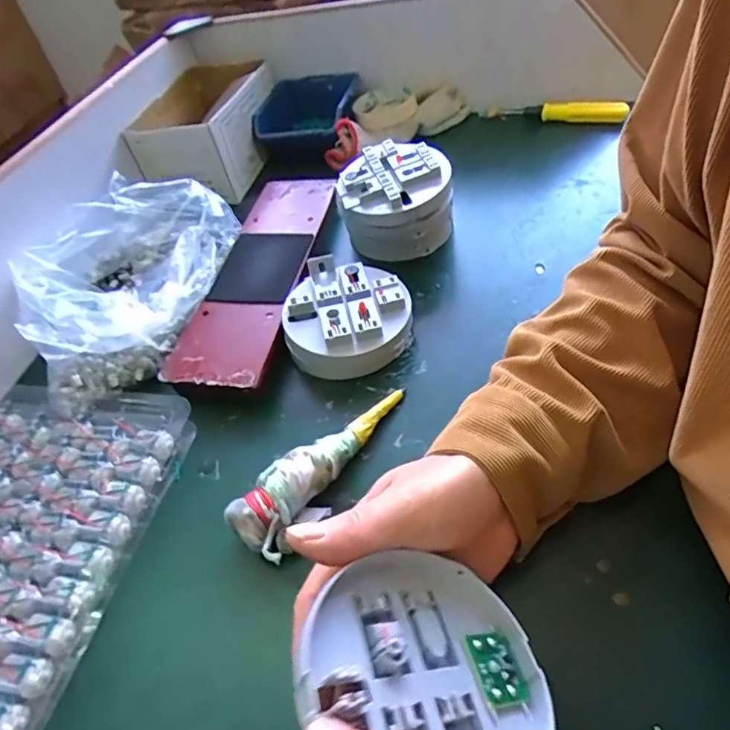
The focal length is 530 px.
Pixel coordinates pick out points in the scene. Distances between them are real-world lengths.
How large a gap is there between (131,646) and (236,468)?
12.6cm

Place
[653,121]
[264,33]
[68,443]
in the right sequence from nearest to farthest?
1. [653,121]
2. [68,443]
3. [264,33]

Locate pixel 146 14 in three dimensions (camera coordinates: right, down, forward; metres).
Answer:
(-0.553, -0.886, 1.359)

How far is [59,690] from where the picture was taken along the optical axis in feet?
0.992

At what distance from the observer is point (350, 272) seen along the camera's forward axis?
0.450 meters

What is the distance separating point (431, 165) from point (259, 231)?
0.603 ft

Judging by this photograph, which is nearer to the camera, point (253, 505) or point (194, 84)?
point (253, 505)

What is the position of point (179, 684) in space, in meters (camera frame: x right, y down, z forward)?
(-0.108, 0.187, 0.310)

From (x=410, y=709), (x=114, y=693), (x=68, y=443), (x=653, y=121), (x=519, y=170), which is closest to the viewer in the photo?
(x=410, y=709)

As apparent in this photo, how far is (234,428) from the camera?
412 millimetres

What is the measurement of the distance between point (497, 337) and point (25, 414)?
387mm

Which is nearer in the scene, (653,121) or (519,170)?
(653,121)

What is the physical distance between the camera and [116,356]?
17.45 inches

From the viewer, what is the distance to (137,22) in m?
1.412

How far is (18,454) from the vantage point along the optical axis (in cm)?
39.5

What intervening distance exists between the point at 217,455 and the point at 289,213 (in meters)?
0.277

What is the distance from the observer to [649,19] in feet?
3.792

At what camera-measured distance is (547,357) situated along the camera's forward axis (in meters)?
0.305

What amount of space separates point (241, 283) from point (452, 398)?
0.742 ft

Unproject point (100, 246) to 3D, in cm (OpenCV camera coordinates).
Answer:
(-26.3, -11.7, 53.2)

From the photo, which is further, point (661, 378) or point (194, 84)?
point (194, 84)

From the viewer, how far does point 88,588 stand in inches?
12.85

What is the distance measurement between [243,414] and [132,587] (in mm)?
141
